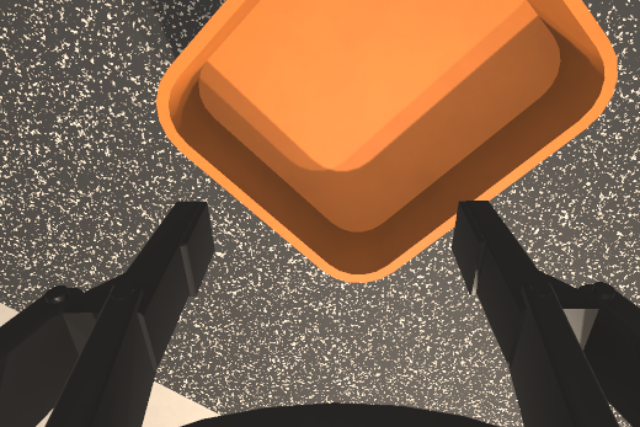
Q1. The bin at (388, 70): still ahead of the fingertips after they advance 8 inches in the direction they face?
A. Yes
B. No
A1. B. No

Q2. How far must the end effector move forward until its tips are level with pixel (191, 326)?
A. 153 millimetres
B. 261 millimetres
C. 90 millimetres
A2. A. 153 millimetres

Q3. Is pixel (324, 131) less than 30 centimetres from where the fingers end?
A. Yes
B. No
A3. A. Yes

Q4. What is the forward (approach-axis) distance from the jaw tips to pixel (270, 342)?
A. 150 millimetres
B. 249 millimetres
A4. A. 150 millimetres

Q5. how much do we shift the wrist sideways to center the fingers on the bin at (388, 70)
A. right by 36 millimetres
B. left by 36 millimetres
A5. A. right by 36 millimetres

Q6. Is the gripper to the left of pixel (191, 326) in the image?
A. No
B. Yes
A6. A. No

